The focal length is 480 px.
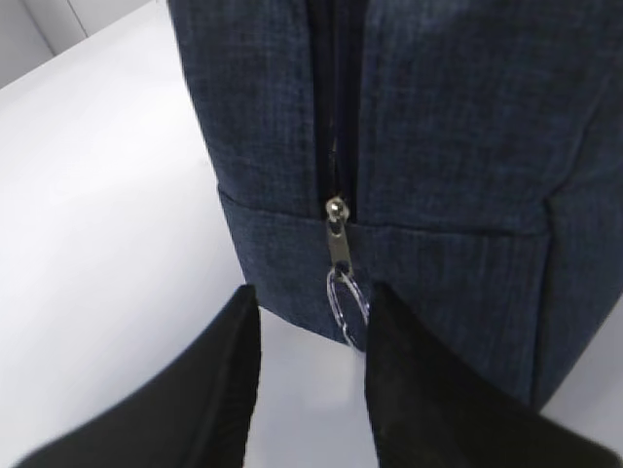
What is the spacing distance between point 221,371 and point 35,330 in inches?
9.03

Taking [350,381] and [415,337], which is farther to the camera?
[350,381]

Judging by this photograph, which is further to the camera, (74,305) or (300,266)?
(74,305)

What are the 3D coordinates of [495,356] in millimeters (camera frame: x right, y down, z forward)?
(57, 44, 152)

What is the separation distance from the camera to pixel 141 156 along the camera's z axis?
36.5 cm

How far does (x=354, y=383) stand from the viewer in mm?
200

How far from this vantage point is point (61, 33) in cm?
95.2

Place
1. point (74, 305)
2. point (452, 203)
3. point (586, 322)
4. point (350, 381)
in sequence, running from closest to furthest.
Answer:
point (452, 203), point (586, 322), point (350, 381), point (74, 305)

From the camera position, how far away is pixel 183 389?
0.246 ft

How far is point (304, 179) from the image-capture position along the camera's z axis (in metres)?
0.133

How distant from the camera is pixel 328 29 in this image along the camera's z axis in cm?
10.6

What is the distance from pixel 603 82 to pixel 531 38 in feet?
0.057

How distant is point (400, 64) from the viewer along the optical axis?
0.322 ft

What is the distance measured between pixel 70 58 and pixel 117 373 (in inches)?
18.30

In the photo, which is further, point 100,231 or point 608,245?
point 100,231

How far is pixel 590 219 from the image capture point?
0.124 metres

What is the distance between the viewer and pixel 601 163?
0.110m

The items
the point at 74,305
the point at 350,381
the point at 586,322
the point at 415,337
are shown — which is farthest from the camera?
the point at 74,305

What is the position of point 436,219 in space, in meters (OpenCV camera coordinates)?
(0.032, 0.001, 0.124)

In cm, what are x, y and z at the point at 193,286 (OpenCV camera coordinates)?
(-6.5, 3.7, 25.7)

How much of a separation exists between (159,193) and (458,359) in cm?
27.5

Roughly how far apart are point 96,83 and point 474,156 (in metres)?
0.475

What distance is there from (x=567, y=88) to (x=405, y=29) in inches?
1.31
